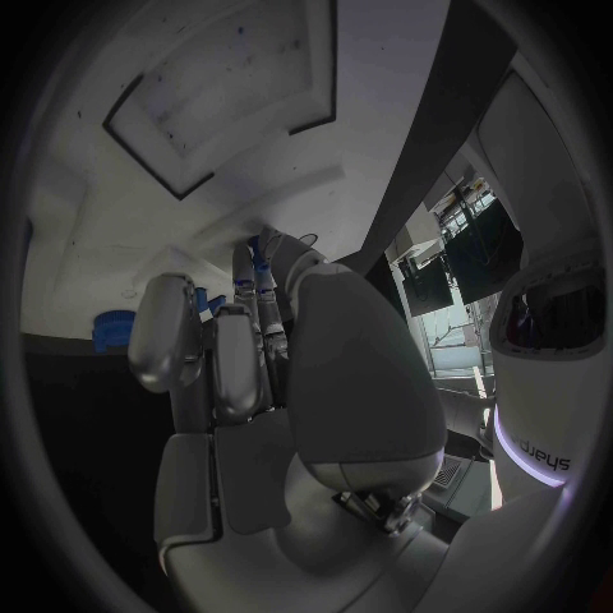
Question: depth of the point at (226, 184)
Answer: 80 millimetres

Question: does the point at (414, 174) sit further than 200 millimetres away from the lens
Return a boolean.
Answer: False

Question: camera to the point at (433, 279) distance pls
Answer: 1345 millimetres

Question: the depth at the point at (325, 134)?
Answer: 71 millimetres

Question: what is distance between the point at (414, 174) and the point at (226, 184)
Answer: 163 millimetres

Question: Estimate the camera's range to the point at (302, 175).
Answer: 93 millimetres

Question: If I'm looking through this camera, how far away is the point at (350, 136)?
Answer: 76 millimetres

